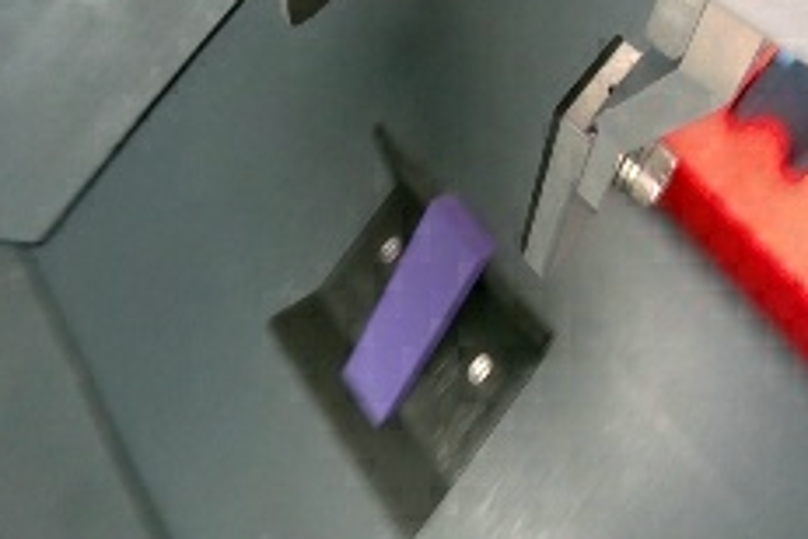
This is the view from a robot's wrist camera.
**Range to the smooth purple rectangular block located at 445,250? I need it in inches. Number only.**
10.4

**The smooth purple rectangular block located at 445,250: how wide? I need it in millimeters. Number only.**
36

